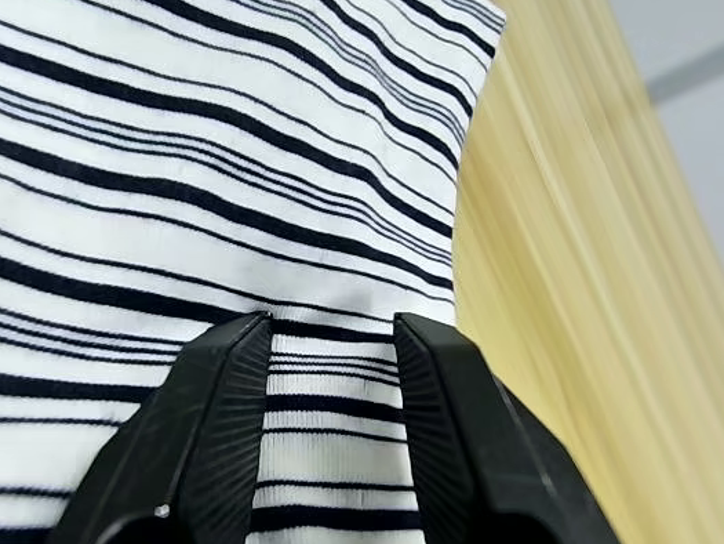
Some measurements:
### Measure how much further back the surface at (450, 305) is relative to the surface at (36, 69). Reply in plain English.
Compared with the surface at (36, 69), the surface at (450, 305) is farther from the lens by 4.4 cm.

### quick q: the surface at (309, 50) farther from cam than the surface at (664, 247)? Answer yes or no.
No

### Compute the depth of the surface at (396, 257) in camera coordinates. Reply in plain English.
Seen from the camera, the surface at (396, 257) lies at a depth of 12.7 cm.

